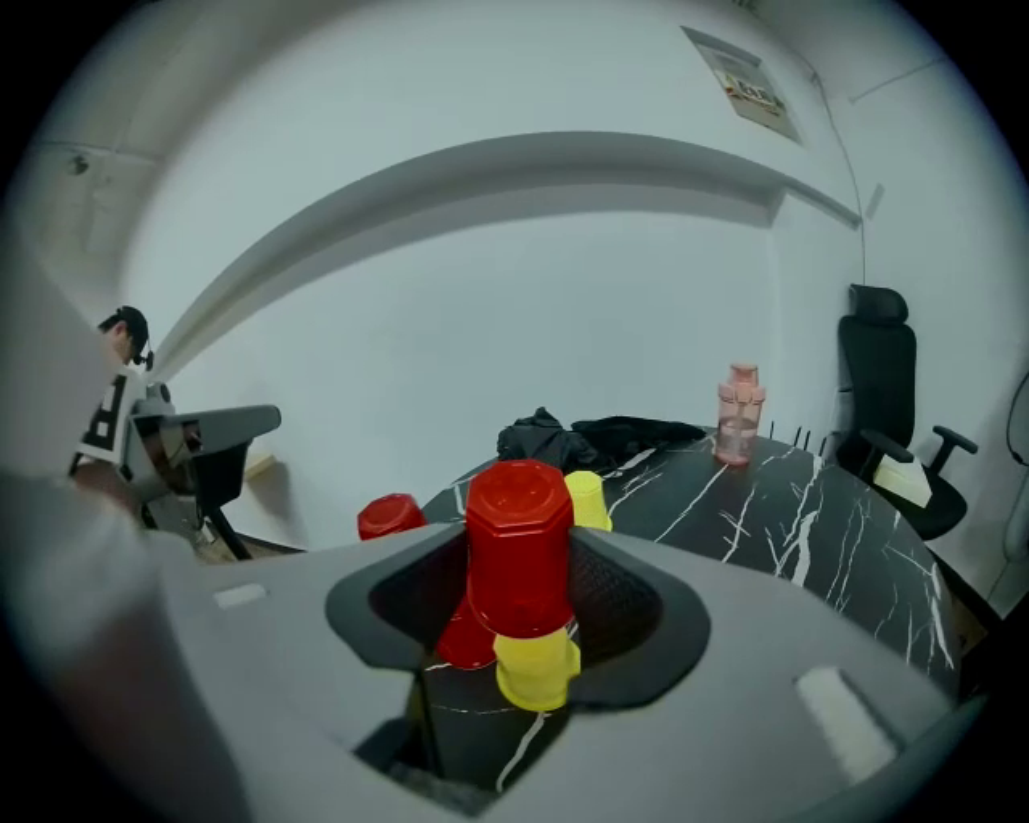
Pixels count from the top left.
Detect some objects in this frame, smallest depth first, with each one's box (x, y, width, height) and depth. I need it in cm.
- yellow plastic cup: [564, 471, 49, 59], 27.3 cm
- black cloth: [497, 407, 209, 67], 43.8 cm

